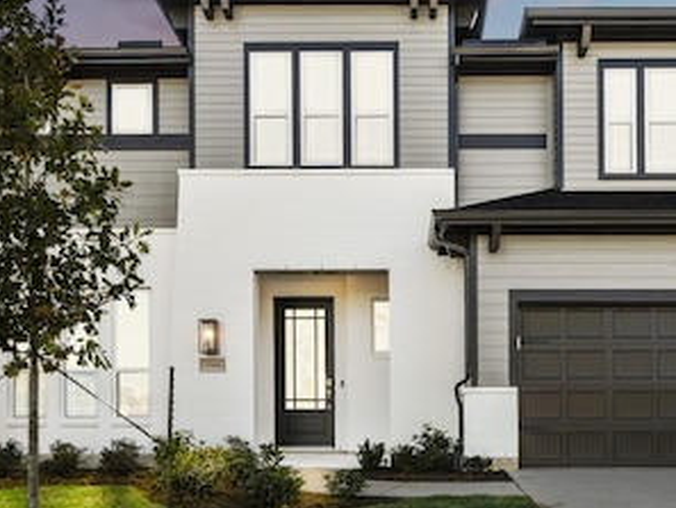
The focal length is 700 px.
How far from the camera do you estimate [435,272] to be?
9.21 metres

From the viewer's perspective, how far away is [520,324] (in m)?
8.69

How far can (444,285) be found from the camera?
9.17 metres

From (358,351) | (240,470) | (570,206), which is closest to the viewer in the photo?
(240,470)

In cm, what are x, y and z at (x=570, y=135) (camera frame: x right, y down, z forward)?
(332, -167, 988)

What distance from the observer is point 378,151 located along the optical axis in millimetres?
9944

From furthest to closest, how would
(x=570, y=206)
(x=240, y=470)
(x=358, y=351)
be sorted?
1. (x=358, y=351)
2. (x=570, y=206)
3. (x=240, y=470)

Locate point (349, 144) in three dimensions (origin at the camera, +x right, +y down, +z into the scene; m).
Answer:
(0.20, -1.48, 9.93)

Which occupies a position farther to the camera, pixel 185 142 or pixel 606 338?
pixel 185 142

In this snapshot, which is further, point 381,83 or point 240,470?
point 381,83

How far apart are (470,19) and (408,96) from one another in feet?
5.92

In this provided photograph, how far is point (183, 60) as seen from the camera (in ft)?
34.4

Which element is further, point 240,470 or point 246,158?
point 246,158

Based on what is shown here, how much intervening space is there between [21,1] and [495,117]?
6.86 meters

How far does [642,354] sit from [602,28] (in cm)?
461

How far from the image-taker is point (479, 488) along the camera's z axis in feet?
24.2

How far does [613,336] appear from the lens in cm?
859

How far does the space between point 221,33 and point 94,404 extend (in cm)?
534

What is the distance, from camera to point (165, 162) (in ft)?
34.9

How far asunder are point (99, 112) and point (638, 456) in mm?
8847

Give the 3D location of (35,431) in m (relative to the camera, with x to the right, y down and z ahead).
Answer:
(-2.10, 1.26, 5.09)

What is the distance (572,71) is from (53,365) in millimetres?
7975

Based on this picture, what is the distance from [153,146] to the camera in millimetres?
10700
